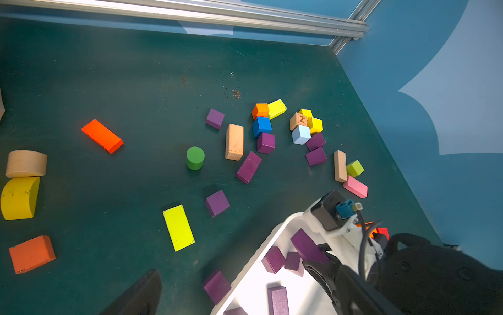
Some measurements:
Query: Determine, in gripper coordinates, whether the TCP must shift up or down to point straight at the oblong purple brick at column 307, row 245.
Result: For pointing at the oblong purple brick at column 307, row 245, the required vertical shift in gripper coordinates is down.
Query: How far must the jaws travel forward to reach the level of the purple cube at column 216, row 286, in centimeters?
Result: I'd say 9 cm.
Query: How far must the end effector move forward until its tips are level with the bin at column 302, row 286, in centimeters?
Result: 13 cm forward.
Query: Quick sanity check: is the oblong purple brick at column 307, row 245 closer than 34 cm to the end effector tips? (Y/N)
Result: Y
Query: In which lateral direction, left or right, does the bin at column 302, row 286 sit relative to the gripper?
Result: Right.
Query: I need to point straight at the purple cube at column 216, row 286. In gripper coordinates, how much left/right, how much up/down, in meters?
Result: The alignment correction needed for the purple cube at column 216, row 286 in the gripper's frame is 0.04 m to the left and 0.16 m down.
